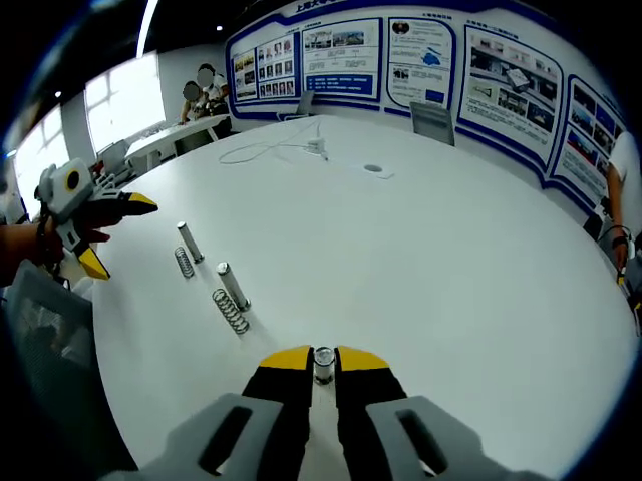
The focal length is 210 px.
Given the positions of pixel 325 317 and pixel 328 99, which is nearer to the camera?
pixel 325 317

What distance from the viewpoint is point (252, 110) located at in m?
3.19

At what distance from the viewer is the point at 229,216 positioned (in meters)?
0.31

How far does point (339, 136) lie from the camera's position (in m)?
0.66

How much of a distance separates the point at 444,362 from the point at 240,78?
4652mm

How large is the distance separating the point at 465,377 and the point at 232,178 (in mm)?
508

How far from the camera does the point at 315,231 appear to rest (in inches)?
10.89

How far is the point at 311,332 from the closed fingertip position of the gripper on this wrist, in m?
0.06

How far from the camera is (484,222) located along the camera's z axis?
0.995ft

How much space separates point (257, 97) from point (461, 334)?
408.8 centimetres

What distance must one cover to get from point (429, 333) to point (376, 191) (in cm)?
26.2

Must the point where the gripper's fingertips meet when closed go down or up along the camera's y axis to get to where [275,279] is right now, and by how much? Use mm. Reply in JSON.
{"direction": "up", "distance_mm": 29}

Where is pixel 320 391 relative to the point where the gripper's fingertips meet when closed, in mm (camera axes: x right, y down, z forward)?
(-7, 49, 12)

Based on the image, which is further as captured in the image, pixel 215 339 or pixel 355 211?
pixel 355 211

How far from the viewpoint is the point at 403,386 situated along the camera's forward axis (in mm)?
137

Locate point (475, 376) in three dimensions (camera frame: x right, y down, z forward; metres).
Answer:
(0.139, 0.117, 0.131)

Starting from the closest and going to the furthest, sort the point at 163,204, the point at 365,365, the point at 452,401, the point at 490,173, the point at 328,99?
the point at 365,365, the point at 452,401, the point at 163,204, the point at 490,173, the point at 328,99

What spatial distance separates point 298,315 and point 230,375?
0.09 m

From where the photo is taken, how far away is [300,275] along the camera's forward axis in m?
0.22

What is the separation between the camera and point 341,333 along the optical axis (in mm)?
176

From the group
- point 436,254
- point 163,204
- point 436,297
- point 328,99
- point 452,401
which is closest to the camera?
point 452,401

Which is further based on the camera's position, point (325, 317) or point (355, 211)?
point (355, 211)

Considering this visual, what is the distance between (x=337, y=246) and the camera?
0.845 ft

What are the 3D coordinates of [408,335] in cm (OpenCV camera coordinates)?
(7.7, 7.9, 17.1)

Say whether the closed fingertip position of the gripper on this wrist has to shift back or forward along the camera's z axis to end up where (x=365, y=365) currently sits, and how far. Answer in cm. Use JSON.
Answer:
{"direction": "back", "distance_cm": 4.5}

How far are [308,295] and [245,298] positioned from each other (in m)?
0.06

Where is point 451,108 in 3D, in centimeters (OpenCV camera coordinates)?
(114.0, -125.6, 133.0)
